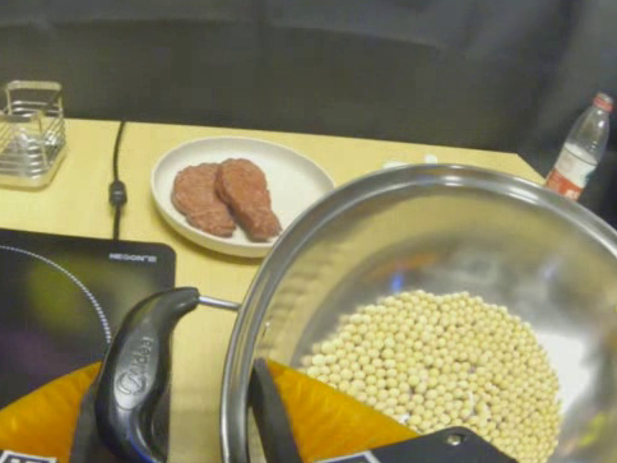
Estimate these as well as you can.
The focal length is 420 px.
### Guess how far the pot at pixel (459,313) is from the lens.
(a) 20.1 inches (b) 9.3 inches
b

### please estimate depth for the surface at (448,70)
(a) 10.2 inches (b) 6.4 inches (c) 25.9 inches (d) 16.3 inches
c

### Can you estimate how far the surface at (377,338) is from the pot at pixel (459,313)?
(a) 4.8 inches (b) 3.3 inches (c) 2.3 inches (d) 1.6 inches
c

